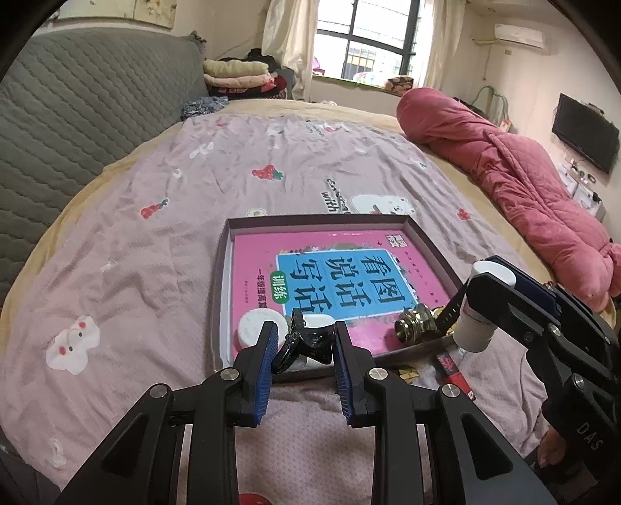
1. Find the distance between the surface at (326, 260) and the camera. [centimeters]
32.3 cm.
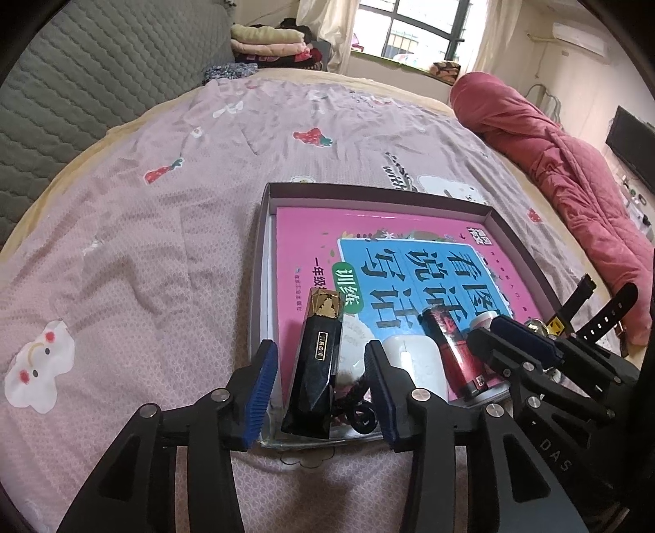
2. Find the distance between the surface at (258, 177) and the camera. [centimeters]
28.7 cm.
